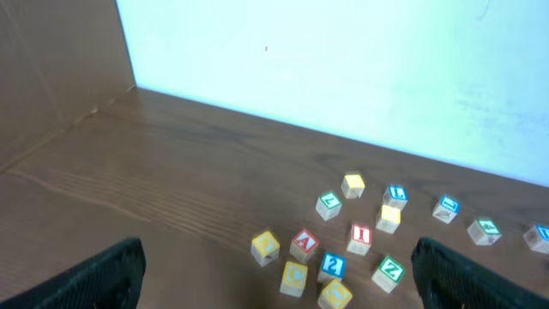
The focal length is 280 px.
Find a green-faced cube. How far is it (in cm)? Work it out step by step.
Location: (483, 231)
Edge pixels: (472, 240), (494, 224)
Size in pixels = √((494 − 472)² + (240 − 224)²) = 27 px
Actual size ≈ 4.3 cm
Distance = focal length × actual size / size in pixels = 280 × 4.3 / 27 = 44.6 cm
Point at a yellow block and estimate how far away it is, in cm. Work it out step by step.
Location: (266, 244)
Edge pixels: (260, 234), (271, 252)
Size in pixels = √((271 − 260)² + (252 − 234)²) = 21 px
Actual size ≈ 2.9 cm
Distance = focal length × actual size / size in pixels = 280 × 2.9 / 21 = 38.7 cm
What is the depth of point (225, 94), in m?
0.679
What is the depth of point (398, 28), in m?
0.494
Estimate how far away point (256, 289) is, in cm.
36.9
